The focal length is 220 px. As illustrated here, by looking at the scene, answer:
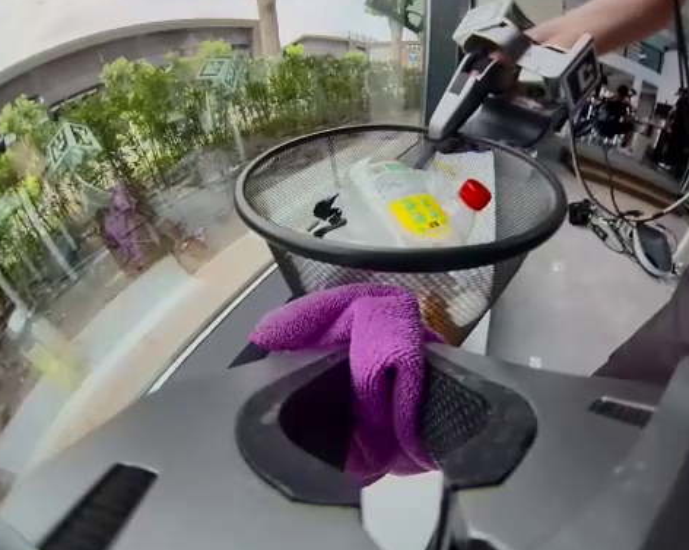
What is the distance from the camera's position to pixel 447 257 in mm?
93

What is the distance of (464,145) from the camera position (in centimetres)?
18.9

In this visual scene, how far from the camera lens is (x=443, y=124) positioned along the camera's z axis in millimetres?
178

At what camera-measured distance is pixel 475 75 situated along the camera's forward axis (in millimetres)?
135

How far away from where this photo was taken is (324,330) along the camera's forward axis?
0.100 metres

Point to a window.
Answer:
(126, 159)
